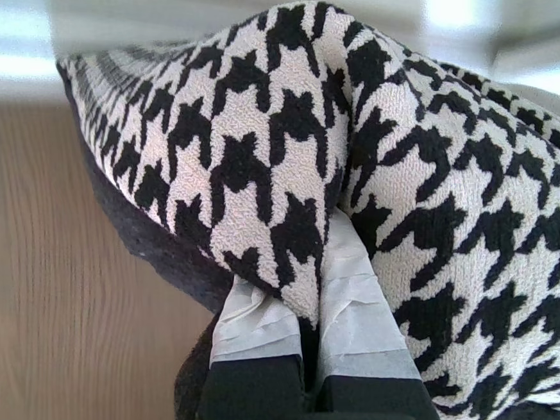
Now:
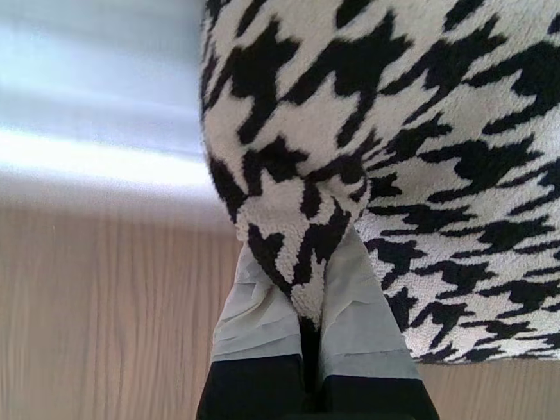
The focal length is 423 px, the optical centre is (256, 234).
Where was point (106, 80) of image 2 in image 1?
out of view
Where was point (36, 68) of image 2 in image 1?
out of view
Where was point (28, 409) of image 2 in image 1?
out of view
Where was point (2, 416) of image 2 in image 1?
out of view
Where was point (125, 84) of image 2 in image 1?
out of view
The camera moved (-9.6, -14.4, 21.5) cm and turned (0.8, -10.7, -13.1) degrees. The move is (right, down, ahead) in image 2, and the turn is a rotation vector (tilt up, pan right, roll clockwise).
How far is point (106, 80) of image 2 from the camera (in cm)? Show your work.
Match in image 1: out of view, so can't triangulate
Estimated depth ≈ 19.3 cm
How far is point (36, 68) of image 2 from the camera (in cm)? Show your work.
Match in image 1: out of view, so can't triangulate
Estimated depth ≈ 18.7 cm
